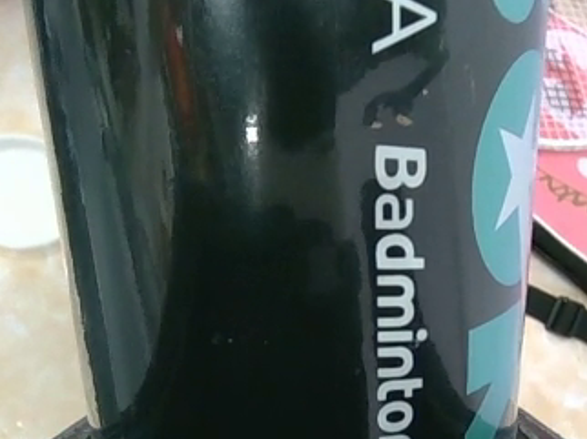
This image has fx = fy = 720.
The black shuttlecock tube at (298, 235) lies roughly 0.078 m from the fingertips.
